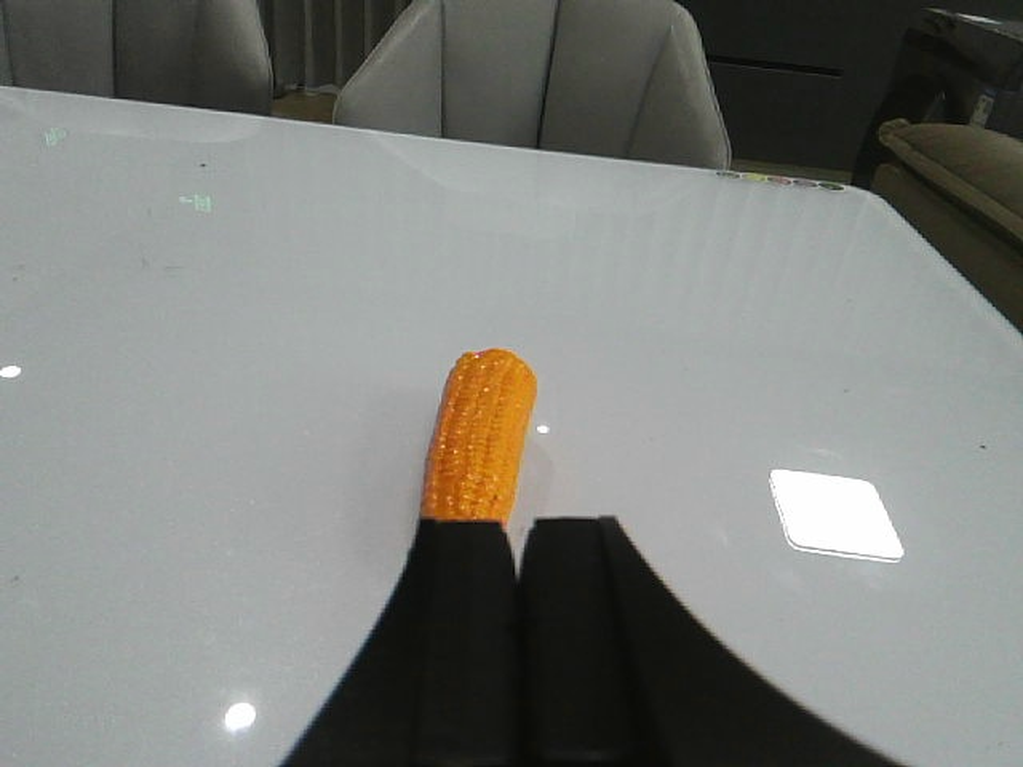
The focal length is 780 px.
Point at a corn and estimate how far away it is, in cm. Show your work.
Pixel: (485, 411)
Edges: (435, 427), (521, 445)
Apparent size = sqrt((521 - 435)^2 + (445 - 427)^2) = 88 px
Physical size ≈ 3.9 cm
Distance = focal length * physical size / apparent size = 780 * 3.9 / 88 = 34.6 cm
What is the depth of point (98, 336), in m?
0.453
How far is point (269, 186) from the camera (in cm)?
69.0
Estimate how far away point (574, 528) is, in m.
0.109
